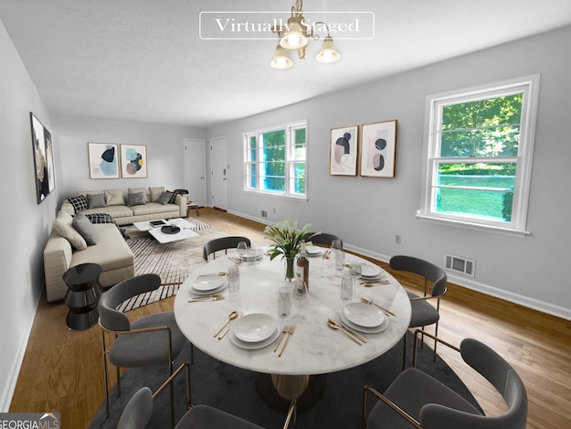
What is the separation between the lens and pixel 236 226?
6.50 m

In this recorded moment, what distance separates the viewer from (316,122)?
5.05 m

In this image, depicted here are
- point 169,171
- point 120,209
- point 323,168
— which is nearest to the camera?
point 323,168

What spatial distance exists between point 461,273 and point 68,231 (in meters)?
4.64

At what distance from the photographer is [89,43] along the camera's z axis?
2.86 meters

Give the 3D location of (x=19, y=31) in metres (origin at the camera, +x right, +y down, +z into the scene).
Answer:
(-2.42, -1.66, 2.60)

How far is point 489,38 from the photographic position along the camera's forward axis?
272cm

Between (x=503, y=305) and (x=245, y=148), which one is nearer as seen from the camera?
(x=503, y=305)

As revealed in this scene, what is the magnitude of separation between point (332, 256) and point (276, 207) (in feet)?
13.6

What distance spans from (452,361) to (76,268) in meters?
3.29

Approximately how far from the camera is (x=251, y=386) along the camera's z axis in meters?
1.87

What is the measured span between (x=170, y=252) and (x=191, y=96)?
2656mm

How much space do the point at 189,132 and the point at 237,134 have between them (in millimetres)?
1953

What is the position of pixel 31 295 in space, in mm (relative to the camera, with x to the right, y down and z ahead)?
(-2390, 765, 2692)

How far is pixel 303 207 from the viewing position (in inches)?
219

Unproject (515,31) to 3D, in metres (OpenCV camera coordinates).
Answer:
(2.09, -1.66, 2.58)

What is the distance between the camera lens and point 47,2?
217 cm

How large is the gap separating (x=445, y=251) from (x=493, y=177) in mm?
986

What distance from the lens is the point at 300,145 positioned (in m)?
5.61

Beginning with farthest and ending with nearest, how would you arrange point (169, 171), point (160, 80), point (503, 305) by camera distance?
point (169, 171) → point (160, 80) → point (503, 305)

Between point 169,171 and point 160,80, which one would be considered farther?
point 169,171

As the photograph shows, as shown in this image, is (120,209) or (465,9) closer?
(465,9)

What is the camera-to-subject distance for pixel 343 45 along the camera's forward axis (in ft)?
9.39
